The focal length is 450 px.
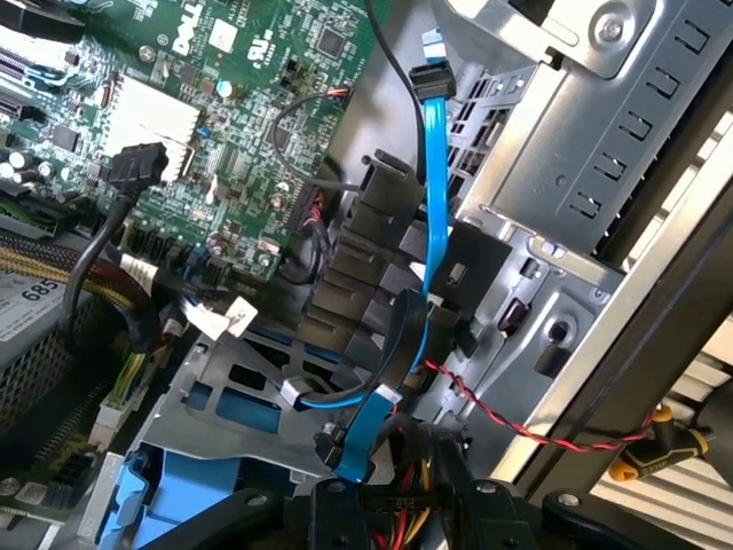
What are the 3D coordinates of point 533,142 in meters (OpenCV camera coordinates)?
(0.072, -0.059, 0.193)

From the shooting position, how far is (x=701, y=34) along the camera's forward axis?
182 mm

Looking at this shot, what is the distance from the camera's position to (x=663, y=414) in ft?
1.205

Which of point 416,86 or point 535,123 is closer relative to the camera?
point 416,86

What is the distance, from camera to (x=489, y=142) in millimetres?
197

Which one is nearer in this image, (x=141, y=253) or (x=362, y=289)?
(x=362, y=289)

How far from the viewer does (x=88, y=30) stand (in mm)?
233

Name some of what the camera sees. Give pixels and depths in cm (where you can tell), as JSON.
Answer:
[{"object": "flat blue data cable", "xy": [433, 185]}, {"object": "grey metal drive cage", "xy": [220, 370], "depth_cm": 22.3}]

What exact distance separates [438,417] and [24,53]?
0.290 meters

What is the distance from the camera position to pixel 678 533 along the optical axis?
44.0 centimetres

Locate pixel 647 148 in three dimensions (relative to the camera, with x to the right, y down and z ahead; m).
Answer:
(0.123, -0.058, 0.195)

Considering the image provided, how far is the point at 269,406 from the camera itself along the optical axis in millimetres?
221

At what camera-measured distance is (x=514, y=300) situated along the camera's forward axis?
21.6 cm

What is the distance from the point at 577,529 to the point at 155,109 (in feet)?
0.847

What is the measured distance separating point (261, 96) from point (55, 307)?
0.151 meters

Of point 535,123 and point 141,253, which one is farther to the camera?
point 141,253

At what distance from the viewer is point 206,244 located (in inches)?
10.85

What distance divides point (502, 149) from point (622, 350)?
0.095m
